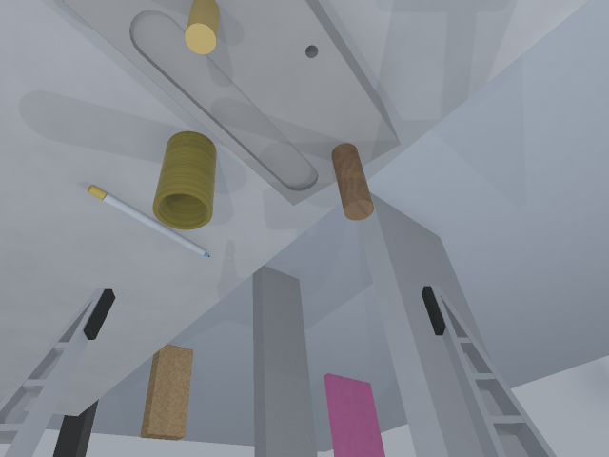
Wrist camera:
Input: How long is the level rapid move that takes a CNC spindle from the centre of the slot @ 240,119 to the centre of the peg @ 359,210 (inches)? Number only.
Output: 2.9
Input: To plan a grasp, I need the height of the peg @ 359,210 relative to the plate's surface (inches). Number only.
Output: 2.1
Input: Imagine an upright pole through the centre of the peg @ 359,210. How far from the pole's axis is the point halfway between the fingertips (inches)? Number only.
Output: 2.8
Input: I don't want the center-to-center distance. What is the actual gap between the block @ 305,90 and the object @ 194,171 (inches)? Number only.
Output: 1.3
